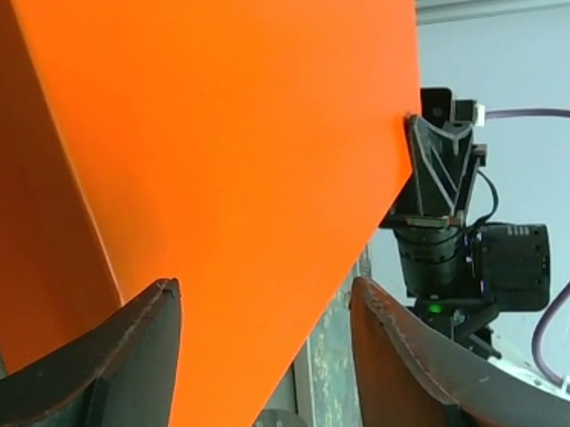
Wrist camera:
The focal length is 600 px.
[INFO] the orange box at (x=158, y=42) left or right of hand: left
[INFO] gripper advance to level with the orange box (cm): 6.5
